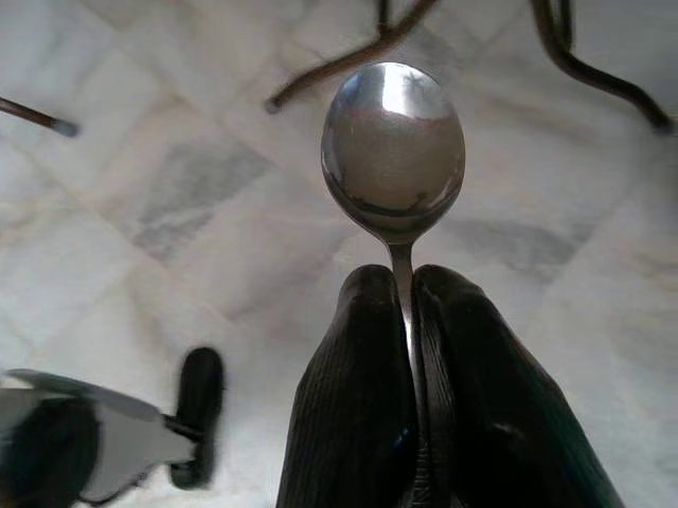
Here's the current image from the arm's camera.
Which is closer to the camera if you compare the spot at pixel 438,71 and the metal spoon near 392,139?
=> metal spoon near 392,139
